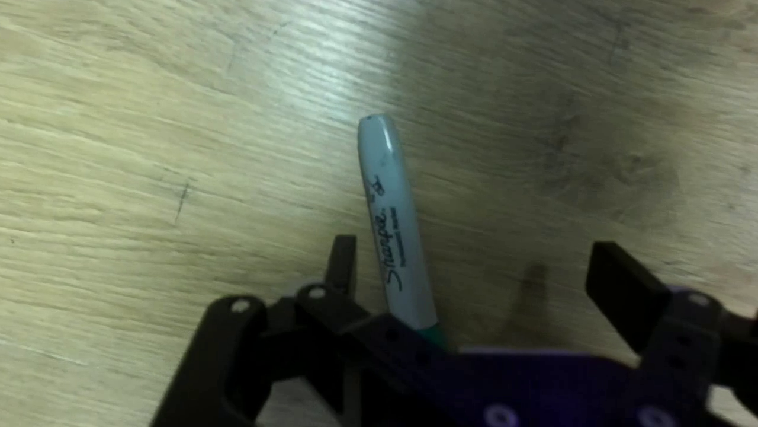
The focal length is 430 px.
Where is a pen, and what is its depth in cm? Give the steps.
Pixel: (380, 152)
Endpoints: (374, 238), (418, 228)
Size in pixels = sqrt((418 - 374)**2 + (238 - 228)**2) = 45 px
Physical size ~ 2.0 cm
Depth = focal length * physical size / size in pixels = 430 * 2.0 / 45 = 19.1 cm
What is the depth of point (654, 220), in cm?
20.2
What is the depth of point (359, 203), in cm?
19.2
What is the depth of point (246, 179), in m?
0.19
